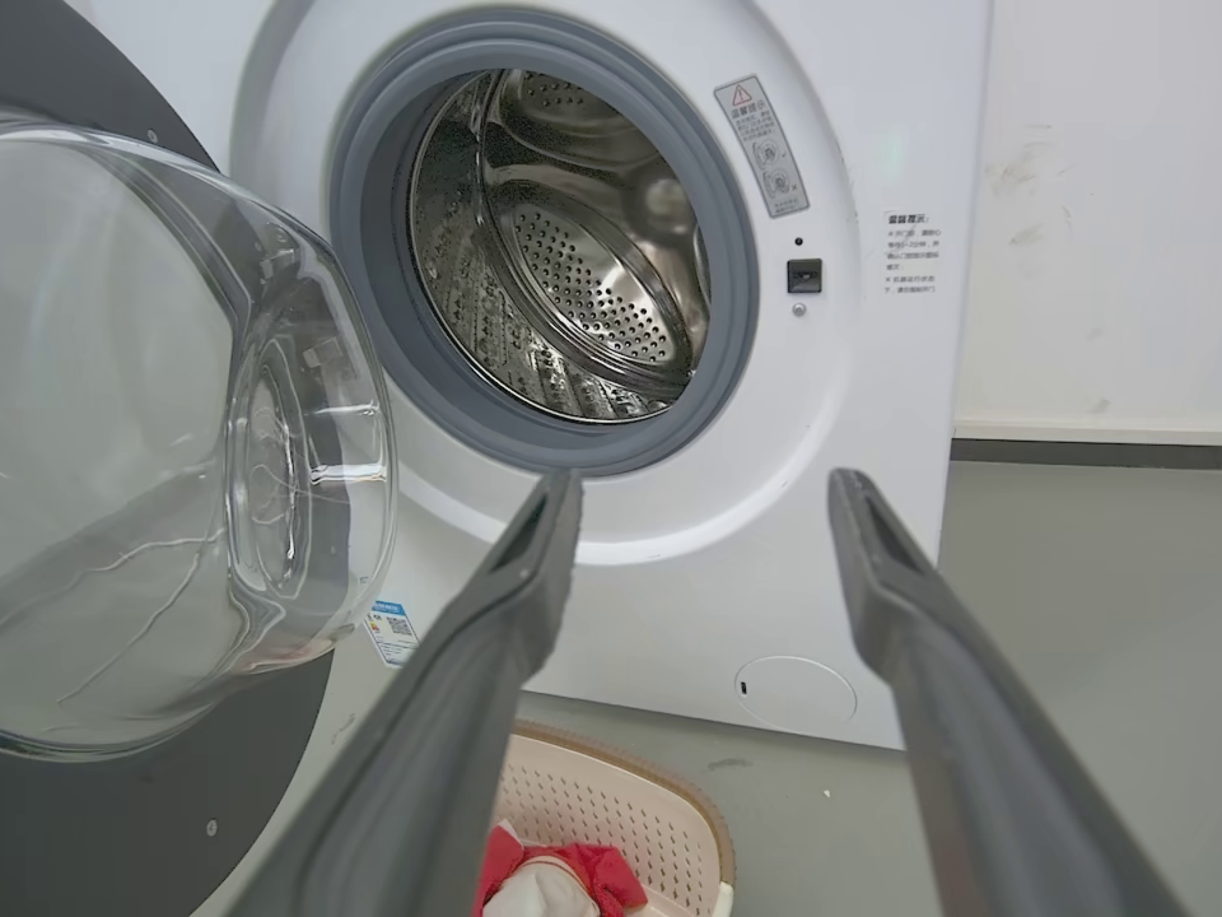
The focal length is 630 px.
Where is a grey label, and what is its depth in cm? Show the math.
Location: (763, 145)
Opposite edges: (734, 81), (795, 213)
Size in pixels = √((795 - 734)² + (213 - 81)²) = 145 px
Actual size ≈ 8.3 cm
Depth = focal length × actual size / size in pixels = 630 × 8.3 / 145 = 36.1 cm
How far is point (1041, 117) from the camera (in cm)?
80.0
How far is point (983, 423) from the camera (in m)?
1.015
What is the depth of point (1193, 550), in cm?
82.6
